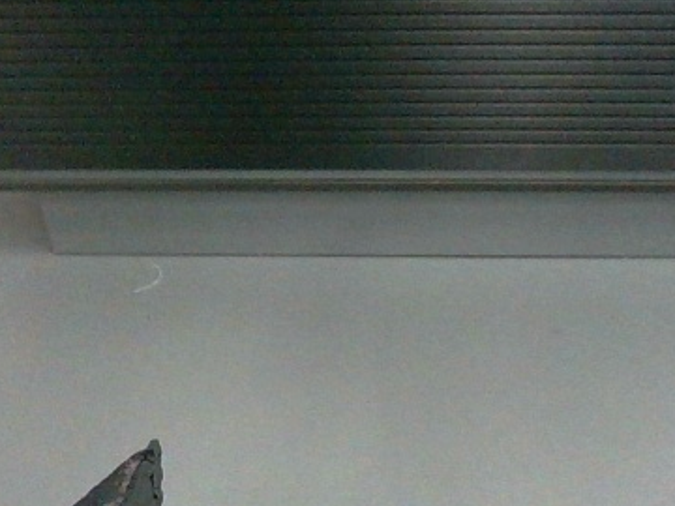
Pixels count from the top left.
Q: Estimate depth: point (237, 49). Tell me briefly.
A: It's about 114.6 cm away.
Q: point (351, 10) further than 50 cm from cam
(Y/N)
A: Y
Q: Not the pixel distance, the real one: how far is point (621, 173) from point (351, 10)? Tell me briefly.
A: roughly 48.3 cm
